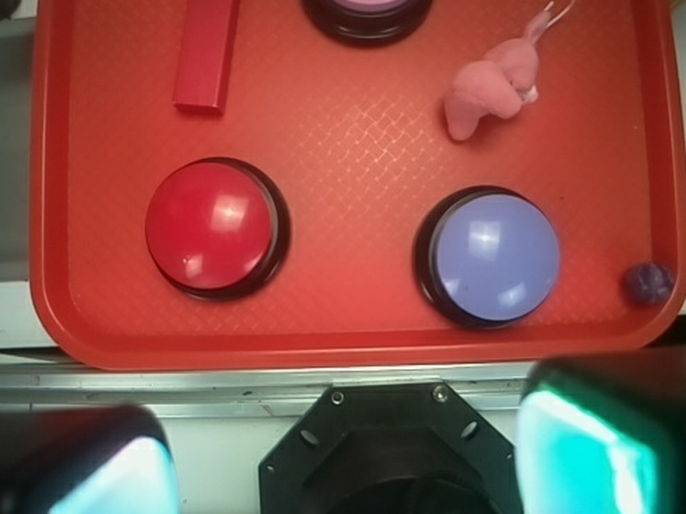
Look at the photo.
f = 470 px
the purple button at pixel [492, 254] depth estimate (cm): 25
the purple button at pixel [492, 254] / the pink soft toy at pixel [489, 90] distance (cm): 9
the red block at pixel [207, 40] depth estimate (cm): 28
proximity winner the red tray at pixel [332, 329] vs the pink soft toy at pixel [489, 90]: pink soft toy
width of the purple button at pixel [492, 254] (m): 0.07
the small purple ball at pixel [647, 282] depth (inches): 11
